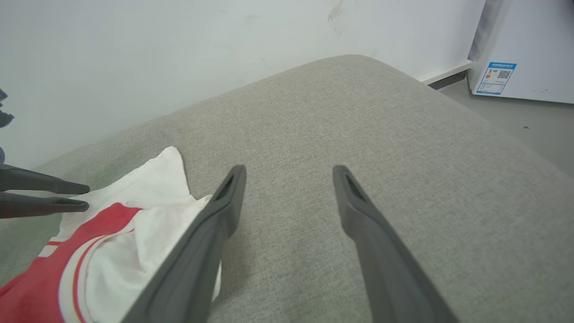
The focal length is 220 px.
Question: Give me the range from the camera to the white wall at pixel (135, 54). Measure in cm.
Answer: about 45.4 cm

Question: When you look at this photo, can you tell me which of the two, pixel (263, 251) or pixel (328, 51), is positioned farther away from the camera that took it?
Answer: pixel (328, 51)

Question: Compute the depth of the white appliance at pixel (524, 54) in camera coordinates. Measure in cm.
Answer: about 56.6 cm

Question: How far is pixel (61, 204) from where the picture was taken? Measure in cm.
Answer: about 21.0 cm

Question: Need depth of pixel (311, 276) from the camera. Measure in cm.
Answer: about 15.8 cm

